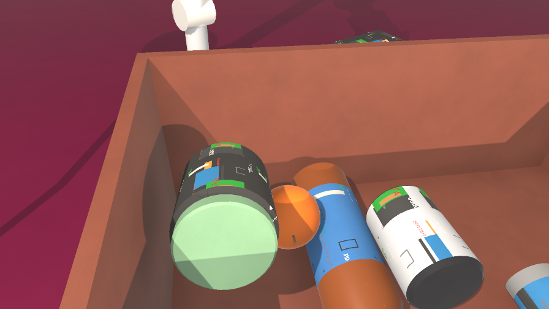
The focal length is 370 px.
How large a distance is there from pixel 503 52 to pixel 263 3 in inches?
36.74

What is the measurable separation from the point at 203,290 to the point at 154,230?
115 millimetres

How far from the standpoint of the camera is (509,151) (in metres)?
0.573

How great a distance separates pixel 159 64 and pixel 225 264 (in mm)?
230

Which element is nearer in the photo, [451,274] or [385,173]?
[451,274]

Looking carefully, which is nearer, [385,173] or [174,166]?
[174,166]

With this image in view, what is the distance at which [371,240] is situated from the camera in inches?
15.67

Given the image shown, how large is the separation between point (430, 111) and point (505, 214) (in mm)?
182

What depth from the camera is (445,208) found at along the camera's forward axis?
0.529m

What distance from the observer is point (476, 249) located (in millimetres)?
475

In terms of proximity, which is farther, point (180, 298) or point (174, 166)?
point (174, 166)

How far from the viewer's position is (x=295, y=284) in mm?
431

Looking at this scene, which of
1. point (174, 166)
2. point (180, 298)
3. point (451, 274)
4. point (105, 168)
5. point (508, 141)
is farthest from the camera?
point (508, 141)

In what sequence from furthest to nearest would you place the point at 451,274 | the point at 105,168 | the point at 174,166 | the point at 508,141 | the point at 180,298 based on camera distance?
1. the point at 508,141
2. the point at 174,166
3. the point at 180,298
4. the point at 451,274
5. the point at 105,168

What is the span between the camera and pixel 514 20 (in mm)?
1164

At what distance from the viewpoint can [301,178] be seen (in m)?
0.478

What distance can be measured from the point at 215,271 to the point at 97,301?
0.107 metres

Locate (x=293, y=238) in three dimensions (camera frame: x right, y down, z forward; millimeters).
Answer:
(19, 84, 373)

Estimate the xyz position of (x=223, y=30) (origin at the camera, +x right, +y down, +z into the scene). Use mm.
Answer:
(-142, -347, 1049)

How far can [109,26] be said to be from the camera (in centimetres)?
106.2

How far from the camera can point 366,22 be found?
112.6 cm

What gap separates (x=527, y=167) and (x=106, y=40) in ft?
3.231

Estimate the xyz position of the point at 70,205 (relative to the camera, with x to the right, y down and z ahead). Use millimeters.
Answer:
(-286, 71, 524)
